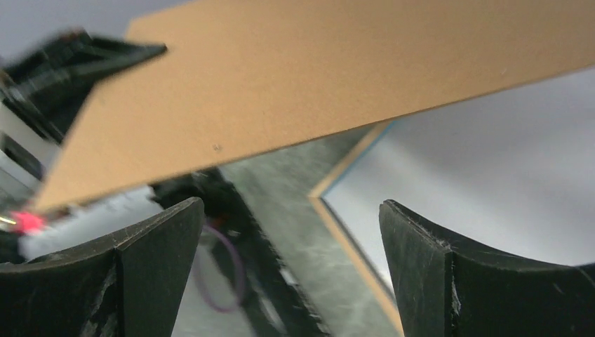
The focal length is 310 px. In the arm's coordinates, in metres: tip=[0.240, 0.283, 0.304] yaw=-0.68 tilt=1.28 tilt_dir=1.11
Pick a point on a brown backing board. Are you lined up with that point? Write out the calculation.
Brown backing board: pixel (281, 71)
Going straight down, the gripper lands at: (438, 245)
Error right in the image ≈ -0.033 m
Error up in the image ≈ 0.109 m
Image right, in the arm's axes = (cos(yaw), sin(yaw)) = (cos(-0.68), sin(-0.68)) = (0.778, -0.629)
Image up, in the arm's axes = (-sin(yaw), cos(yaw)) = (0.629, 0.778)
Move = error right · image right + error up · image up = -0.033 · (0.778, -0.629) + 0.109 · (0.629, 0.778) = (0.043, 0.106) m
New position = tip + move = (0.240, 0.283) + (0.043, 0.106) = (0.283, 0.389) m
Distance to move = √(0.043² + 0.106²) = 0.114 m
Lined up (within 0.02 m)? 0.114 ≥ 0.02, so no
